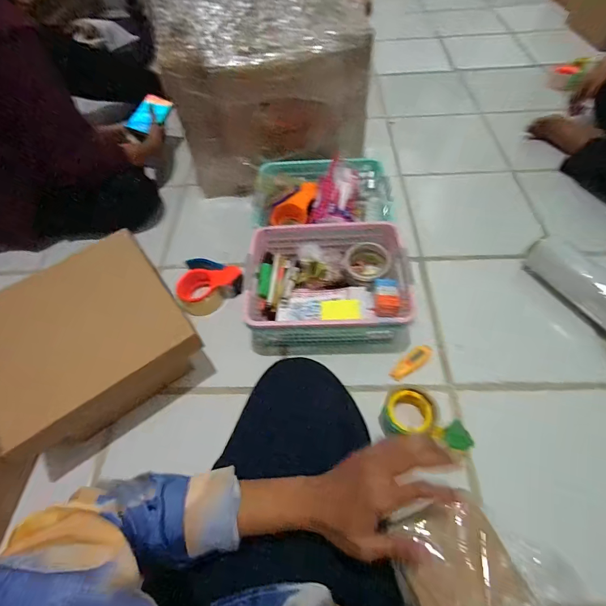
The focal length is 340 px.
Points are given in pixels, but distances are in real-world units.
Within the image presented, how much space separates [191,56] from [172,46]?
0.127 feet

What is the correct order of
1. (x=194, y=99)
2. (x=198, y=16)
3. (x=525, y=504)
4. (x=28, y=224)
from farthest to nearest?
(x=28, y=224), (x=194, y=99), (x=198, y=16), (x=525, y=504)

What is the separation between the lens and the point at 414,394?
1.934ft

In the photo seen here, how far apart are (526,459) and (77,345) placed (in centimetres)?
86.5

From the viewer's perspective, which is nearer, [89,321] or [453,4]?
[89,321]

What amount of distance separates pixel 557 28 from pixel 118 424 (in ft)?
7.441

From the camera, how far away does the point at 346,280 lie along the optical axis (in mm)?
734

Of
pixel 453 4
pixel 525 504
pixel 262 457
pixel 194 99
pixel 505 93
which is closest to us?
pixel 262 457

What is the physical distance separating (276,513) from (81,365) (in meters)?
0.588

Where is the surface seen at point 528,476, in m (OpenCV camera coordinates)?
(0.369, 0.284, 0.566)

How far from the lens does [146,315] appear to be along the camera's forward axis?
0.796 meters

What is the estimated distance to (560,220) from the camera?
0.822m

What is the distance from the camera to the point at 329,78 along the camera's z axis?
0.783 meters

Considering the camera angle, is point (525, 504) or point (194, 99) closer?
point (525, 504)

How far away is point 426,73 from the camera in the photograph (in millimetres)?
1392

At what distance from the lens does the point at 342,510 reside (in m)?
0.326

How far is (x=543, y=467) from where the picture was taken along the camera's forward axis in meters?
0.565

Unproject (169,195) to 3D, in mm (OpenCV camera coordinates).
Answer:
(-378, -304, 973)

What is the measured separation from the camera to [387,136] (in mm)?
1097

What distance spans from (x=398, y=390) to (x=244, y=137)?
67.7 centimetres

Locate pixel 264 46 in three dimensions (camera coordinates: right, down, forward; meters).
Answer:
(-0.080, -0.535, 0.718)

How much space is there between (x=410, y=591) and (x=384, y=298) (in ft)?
1.414
